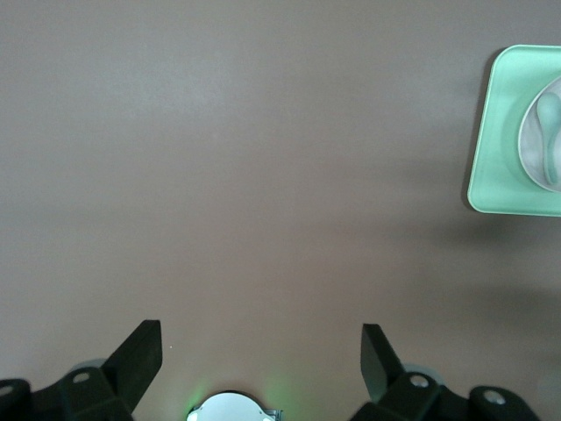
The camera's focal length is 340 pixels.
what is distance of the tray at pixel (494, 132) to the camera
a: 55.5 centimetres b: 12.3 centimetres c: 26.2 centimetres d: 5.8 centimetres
a: 55.5 centimetres
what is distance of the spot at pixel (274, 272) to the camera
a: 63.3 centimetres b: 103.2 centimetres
a: 63.3 centimetres
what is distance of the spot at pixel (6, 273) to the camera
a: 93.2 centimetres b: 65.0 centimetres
b: 65.0 centimetres
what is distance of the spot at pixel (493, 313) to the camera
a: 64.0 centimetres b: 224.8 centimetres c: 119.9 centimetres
a: 64.0 centimetres
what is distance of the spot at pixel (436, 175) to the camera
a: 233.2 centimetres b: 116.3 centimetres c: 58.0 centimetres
c: 58.0 centimetres
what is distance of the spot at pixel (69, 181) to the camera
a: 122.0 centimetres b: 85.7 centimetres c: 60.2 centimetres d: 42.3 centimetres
c: 60.2 centimetres
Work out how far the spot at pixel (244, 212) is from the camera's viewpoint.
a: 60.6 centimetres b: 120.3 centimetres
a: 60.6 centimetres
